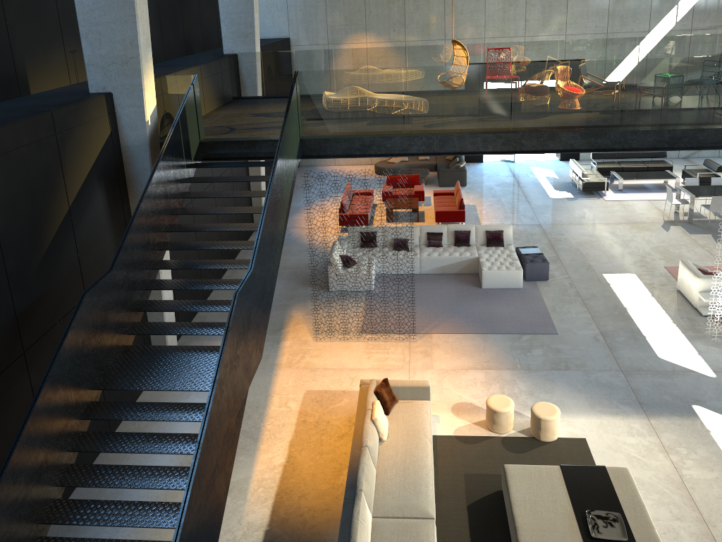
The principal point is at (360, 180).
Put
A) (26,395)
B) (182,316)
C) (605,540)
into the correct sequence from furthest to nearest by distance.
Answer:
(182,316) → (26,395) → (605,540)

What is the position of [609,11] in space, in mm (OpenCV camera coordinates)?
(8577, -5823, 21350)

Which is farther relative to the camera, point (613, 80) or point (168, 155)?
point (613, 80)

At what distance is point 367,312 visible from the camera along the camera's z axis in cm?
1240

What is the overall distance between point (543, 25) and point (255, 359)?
58.7ft

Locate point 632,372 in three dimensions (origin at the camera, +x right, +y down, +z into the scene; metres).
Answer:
(4.42, 3.13, 10.08)

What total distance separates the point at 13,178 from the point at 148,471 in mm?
3555

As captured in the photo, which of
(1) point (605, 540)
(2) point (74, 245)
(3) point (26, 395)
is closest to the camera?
(1) point (605, 540)

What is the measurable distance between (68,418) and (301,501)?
10.1 ft

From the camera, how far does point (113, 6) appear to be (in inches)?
354

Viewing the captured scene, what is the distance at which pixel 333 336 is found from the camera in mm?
11366

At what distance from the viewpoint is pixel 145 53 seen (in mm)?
9309

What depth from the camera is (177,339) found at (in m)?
11.6

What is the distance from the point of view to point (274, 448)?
8.74 metres

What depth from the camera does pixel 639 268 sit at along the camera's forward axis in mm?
13836

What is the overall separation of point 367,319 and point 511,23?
44.7ft

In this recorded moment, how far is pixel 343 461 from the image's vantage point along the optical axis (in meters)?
8.44

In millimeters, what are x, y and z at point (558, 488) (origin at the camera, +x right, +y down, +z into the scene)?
(2320, 3625, 7284)

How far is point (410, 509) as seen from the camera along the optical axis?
710 centimetres

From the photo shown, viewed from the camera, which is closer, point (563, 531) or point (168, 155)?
point (563, 531)

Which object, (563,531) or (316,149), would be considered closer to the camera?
(563,531)

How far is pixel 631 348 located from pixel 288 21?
53.3 ft

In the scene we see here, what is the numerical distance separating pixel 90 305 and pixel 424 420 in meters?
4.66
